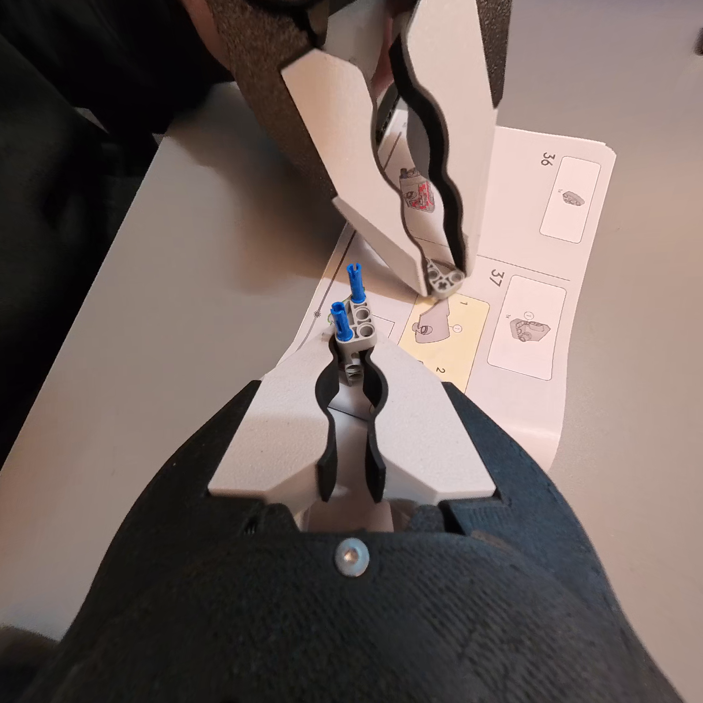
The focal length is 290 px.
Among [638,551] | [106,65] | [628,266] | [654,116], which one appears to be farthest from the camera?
[106,65]

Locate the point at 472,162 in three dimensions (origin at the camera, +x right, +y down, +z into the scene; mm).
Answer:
(48, -75, 116)

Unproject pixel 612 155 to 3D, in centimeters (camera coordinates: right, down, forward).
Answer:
(14.9, -11.2, 16.8)

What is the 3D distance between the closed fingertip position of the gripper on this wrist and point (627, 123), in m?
0.201

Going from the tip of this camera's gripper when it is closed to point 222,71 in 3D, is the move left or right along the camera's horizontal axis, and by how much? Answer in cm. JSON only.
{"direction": "left", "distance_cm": 8.6}

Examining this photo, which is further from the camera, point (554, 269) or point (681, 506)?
point (554, 269)

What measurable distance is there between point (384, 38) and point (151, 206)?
170 mm

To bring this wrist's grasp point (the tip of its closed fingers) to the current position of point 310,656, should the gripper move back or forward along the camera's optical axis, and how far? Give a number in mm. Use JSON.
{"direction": "back", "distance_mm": 113}

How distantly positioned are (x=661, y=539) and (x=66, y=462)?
0.277 m

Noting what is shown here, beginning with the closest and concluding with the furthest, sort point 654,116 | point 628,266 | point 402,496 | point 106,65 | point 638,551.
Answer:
point 402,496 < point 638,551 < point 628,266 < point 654,116 < point 106,65

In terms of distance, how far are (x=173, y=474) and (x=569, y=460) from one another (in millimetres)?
151

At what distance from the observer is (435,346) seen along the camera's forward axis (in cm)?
14.9

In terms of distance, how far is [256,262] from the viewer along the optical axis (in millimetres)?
176

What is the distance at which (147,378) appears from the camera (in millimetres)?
163

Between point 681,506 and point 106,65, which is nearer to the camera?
point 681,506

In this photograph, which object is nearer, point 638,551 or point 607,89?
point 638,551

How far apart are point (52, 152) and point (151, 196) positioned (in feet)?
0.183

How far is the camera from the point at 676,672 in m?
0.107

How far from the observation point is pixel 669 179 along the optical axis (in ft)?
0.524

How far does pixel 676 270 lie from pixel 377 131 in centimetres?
18.2

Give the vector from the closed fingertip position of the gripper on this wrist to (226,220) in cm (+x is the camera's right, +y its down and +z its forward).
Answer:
(-7.9, -6.9, 3.4)

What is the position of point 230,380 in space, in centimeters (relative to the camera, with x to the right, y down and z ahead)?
(-6.5, 1.6, 15.7)

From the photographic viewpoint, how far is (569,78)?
0.610 feet

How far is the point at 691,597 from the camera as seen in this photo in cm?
11.2

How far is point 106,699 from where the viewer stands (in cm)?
3.6

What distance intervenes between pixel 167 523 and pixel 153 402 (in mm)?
124

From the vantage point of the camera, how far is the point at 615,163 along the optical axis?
16.6 cm
